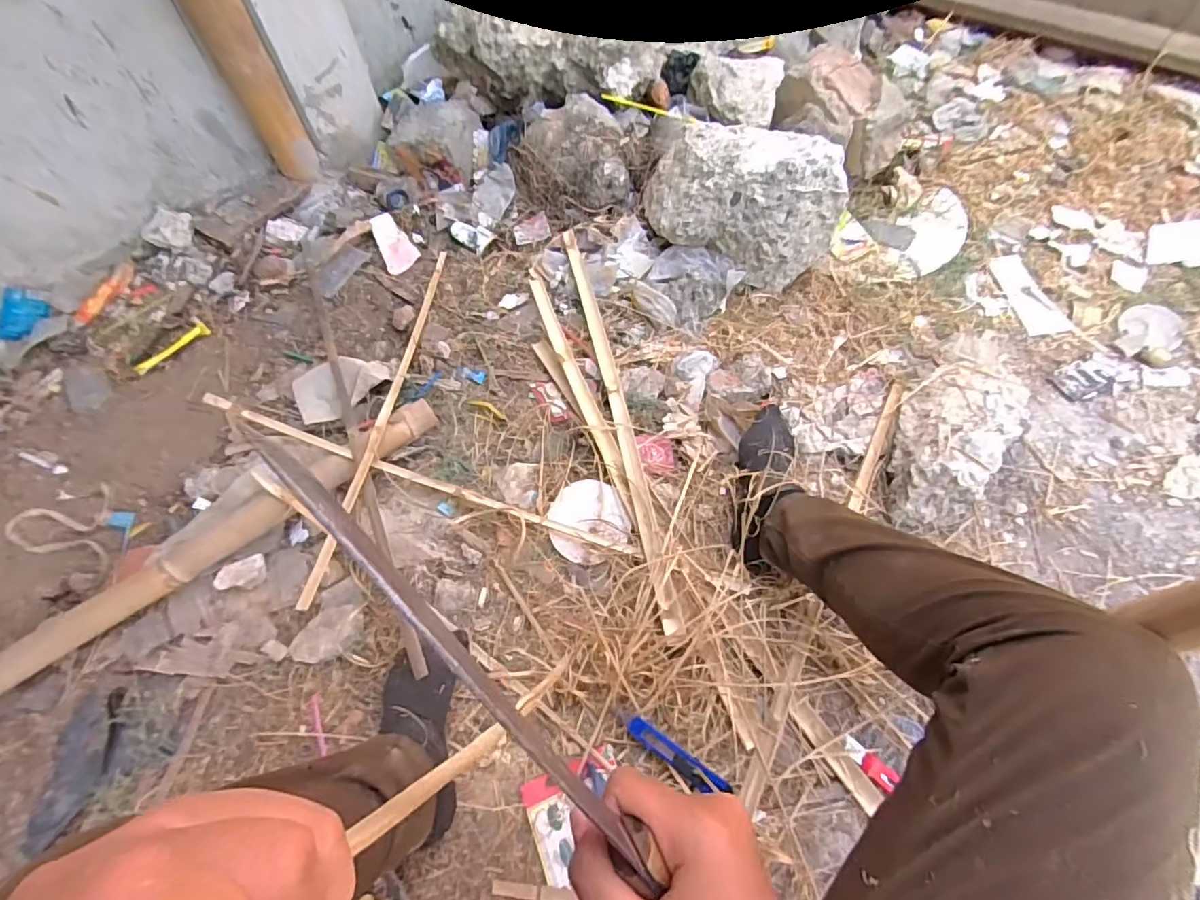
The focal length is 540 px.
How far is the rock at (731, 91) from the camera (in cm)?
113.9
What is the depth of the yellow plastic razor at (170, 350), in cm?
100.6
